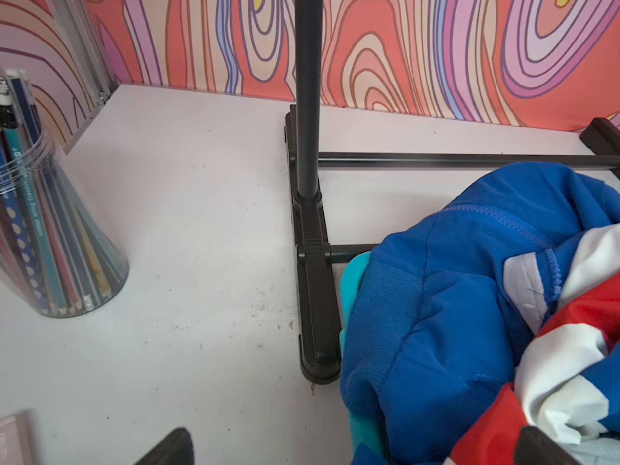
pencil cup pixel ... [5, 198]
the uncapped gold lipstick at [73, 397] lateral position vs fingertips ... Not in the image.
